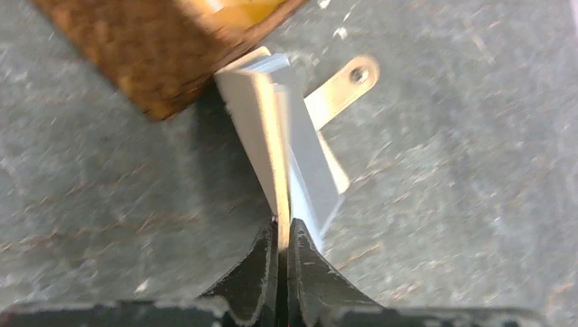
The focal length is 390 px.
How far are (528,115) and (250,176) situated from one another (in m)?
0.405

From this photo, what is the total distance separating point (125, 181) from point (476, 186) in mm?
308

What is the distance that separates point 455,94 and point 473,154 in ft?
0.194

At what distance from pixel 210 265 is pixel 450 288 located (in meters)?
0.207

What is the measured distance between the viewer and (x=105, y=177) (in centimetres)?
17.3

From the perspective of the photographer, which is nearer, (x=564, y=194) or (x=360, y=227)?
(x=360, y=227)

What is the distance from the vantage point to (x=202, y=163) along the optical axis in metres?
0.202

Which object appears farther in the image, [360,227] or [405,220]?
[405,220]

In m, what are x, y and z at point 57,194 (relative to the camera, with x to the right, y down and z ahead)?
(-0.096, 0.013, 0.160)

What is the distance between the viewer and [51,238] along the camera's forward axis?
0.509 feet

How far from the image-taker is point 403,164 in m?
0.302

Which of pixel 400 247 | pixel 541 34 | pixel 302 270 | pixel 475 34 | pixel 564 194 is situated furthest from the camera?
pixel 541 34

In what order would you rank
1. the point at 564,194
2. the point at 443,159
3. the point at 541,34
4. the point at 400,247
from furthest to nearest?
the point at 541,34, the point at 564,194, the point at 443,159, the point at 400,247

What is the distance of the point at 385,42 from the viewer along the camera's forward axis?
0.322m

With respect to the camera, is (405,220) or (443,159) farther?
(443,159)

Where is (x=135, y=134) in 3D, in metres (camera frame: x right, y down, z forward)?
(-0.073, -0.014, 0.185)

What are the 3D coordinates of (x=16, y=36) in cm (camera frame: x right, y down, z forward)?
(-11.4, -5.3, 16.5)

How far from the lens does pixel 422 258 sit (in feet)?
0.954

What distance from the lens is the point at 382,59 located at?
1.034 ft

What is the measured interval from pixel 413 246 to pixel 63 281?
0.228 metres

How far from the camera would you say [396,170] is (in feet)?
0.966

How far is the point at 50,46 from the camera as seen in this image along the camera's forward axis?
17.2cm

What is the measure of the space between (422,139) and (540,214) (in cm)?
21.6
